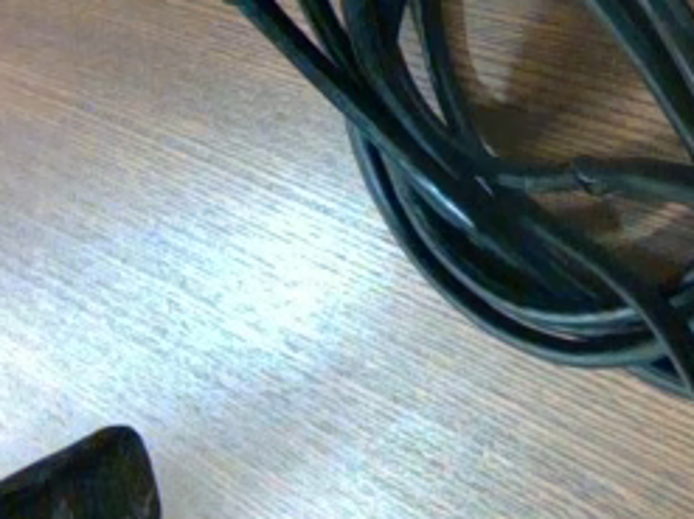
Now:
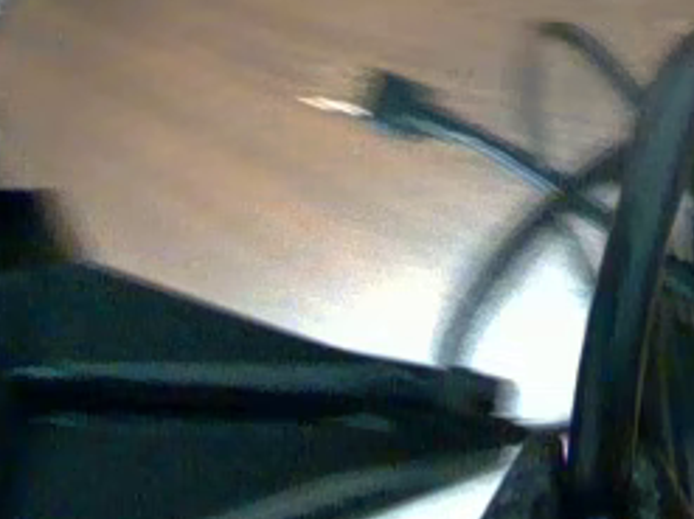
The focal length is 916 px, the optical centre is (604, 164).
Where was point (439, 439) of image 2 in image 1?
moved
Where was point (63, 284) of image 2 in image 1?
moved
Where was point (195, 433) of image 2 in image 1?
moved
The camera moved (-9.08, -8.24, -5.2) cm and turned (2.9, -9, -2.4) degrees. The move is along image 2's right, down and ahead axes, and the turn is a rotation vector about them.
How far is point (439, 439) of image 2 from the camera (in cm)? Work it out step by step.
In image 1: it moved, so can't triangulate
Depth by eye ≈ 15.5 cm
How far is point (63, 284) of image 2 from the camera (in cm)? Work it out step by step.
In image 1: it moved, so can't triangulate
Depth by eye ≈ 13.8 cm
